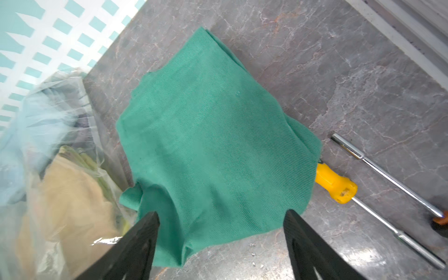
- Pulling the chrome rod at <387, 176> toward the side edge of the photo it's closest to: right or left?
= right
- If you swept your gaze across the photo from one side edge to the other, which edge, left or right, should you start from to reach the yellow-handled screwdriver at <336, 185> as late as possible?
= left
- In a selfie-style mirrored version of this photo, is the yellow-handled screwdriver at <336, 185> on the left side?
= yes
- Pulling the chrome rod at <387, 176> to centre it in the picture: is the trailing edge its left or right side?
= right
